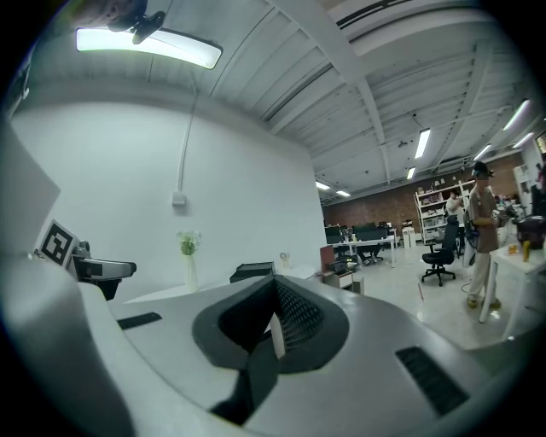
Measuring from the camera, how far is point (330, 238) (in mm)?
3908

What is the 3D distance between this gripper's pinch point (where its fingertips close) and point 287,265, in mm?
884

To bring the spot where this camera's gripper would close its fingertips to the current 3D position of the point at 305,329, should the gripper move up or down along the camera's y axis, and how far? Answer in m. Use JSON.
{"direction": "down", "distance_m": 0.019}

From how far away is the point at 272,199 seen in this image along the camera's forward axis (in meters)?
1.439

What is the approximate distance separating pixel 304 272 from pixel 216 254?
659 mm

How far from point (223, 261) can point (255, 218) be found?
490 mm

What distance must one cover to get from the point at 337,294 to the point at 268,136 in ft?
6.367

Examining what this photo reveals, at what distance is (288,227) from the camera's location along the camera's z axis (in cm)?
152.6

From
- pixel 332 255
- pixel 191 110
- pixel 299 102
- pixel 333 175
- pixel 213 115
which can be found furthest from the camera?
pixel 333 175

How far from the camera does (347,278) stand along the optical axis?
1.452m

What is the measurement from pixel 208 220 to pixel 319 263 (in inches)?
64.08

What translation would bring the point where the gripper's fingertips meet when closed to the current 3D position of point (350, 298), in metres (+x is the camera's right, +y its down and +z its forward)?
(0.053, -0.001, -0.041)

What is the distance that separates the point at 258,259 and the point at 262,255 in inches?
2.43

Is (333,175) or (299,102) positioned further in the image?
(333,175)

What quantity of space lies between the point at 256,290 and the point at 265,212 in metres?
1.257

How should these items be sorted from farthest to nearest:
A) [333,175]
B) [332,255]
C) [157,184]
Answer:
[333,175] > [332,255] > [157,184]

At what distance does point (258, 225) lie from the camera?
4.062 ft

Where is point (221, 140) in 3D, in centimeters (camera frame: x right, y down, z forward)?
(-54.0, -74.2, 113.5)

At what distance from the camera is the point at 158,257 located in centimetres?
64.5

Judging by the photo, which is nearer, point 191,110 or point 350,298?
point 350,298

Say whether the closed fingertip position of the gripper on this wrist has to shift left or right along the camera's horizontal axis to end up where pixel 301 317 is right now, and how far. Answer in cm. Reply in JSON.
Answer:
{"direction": "right", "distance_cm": 2.4}

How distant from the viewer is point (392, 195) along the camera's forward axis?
4185mm

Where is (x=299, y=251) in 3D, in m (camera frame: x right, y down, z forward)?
(0.307, 0.461, 1.574)

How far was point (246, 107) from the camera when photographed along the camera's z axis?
4.618 ft

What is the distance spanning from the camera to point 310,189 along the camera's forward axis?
207.5 centimetres

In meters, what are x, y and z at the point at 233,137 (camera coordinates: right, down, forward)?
(-0.453, -0.828, 1.240)

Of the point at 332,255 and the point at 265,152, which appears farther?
the point at 332,255
